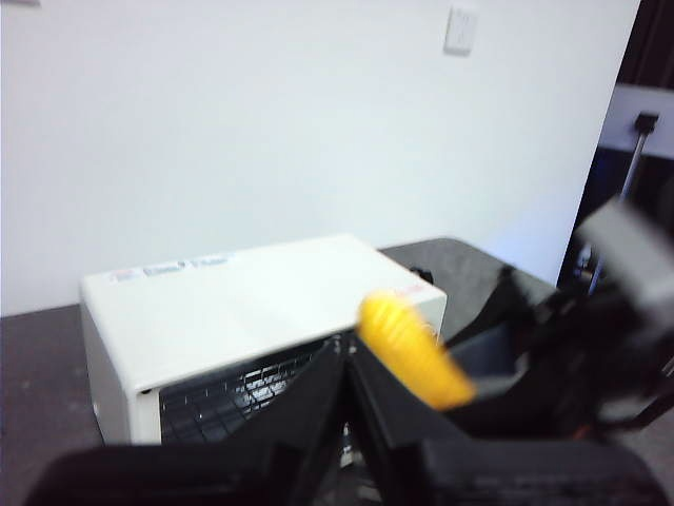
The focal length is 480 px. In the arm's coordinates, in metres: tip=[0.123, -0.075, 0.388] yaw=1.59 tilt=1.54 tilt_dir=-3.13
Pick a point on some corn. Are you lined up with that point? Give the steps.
Corn: at (414, 350)
Going straight down, the gripper lands: below the picture
Gap right in the picture ≈ 0.043 m
Gap up in the picture ≈ 0.118 m
Picture right, in the arm's axes = (cos(yaw), sin(yaw)) = (cos(1.59), sin(1.59)) = (-0.019, 1.000)
Picture up, in the arm's axes = (-sin(yaw), cos(yaw)) = (-1.000, -0.019)
Move = gap right × picture right + gap up × picture up = 0.043 × (-0.019, 1.000) + 0.118 × (-1.000, -0.019) = (-0.119, 0.041) m
Target = tip + move = (0.123, -0.075) + (-0.119, 0.041) = (0.004, -0.034) m
Distance to move = √((-0.119)² + 0.041²) = 0.126 m
Lined up (within 0.02 m)? 0.126 ≥ 0.02, so no
